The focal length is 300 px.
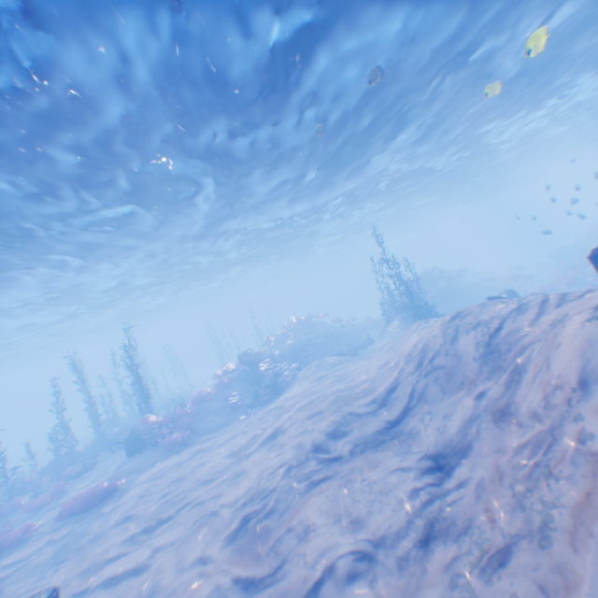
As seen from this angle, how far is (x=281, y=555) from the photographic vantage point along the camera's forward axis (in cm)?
611

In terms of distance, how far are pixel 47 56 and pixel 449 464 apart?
43.4 ft

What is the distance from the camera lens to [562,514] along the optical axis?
13.2ft

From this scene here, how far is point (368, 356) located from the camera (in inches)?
727

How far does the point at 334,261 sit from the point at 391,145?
4692 cm

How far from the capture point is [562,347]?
565 centimetres

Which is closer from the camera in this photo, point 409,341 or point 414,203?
point 409,341

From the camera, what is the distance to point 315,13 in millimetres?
8430

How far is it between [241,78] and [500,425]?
39.3 feet

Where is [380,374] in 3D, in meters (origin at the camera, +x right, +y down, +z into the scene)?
(3.36, 3.09, 12.30)

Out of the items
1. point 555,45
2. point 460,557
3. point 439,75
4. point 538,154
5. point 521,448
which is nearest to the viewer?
point 460,557

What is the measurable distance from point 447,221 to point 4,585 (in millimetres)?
77563

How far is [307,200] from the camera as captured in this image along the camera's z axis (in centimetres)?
2283

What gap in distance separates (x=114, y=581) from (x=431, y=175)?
106 ft

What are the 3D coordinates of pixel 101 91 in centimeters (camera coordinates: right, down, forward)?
(-558, -587, 844)

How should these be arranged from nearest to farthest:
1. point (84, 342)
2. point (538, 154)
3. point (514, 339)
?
point (514, 339)
point (538, 154)
point (84, 342)

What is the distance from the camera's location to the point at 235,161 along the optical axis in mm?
14227

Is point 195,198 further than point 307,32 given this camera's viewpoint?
Yes

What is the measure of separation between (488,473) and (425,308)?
15.8m

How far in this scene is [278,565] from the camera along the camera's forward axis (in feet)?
19.4

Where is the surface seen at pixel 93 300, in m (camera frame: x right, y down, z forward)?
(-19.85, 0.14, 28.94)

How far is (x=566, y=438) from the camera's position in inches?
186
